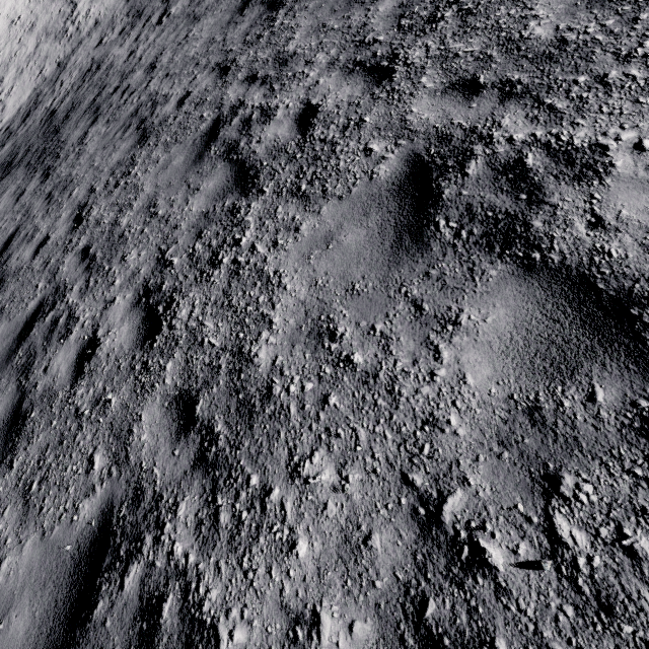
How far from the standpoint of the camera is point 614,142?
232cm

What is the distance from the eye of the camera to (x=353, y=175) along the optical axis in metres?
3.36

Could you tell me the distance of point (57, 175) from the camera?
819 cm

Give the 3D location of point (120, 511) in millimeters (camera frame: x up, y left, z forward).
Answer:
(-1515, 1654, 2627)

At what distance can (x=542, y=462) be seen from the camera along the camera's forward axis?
5.47ft

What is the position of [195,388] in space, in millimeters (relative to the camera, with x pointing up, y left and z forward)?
(-577, 1159, 2908)

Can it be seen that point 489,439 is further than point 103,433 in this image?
No

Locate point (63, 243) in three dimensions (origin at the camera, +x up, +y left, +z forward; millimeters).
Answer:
(1464, 4743, 5895)

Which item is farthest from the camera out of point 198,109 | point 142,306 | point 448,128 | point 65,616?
point 198,109

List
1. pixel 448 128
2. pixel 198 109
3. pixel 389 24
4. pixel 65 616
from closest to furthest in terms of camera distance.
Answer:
1. pixel 65 616
2. pixel 448 128
3. pixel 389 24
4. pixel 198 109

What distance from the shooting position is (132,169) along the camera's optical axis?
6.16 metres

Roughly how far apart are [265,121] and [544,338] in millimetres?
4702

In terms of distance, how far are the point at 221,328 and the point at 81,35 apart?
21.8 meters

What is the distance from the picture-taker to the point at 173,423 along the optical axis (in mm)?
2824

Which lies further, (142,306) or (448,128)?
(142,306)

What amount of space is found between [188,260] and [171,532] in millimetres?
2836

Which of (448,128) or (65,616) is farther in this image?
(448,128)

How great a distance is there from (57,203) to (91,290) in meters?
4.28

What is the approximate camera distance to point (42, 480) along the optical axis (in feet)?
10.5

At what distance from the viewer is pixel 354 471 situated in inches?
79.9

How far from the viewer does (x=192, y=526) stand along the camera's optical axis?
2.31 m

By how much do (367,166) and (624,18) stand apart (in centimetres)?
245

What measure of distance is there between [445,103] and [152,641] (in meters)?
4.97
